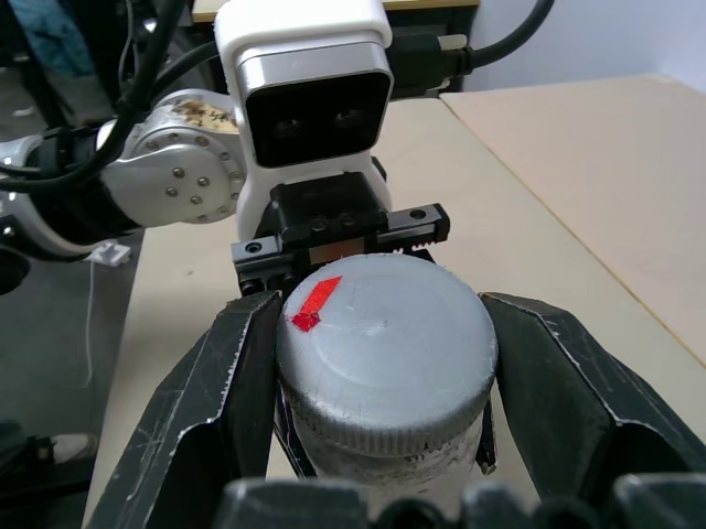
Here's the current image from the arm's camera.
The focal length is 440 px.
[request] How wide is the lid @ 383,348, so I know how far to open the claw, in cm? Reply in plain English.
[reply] Edge to edge, the lid @ 383,348 spans 4.4 centimetres.
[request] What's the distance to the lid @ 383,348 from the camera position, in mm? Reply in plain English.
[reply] The depth of the lid @ 383,348 is 87 millimetres.
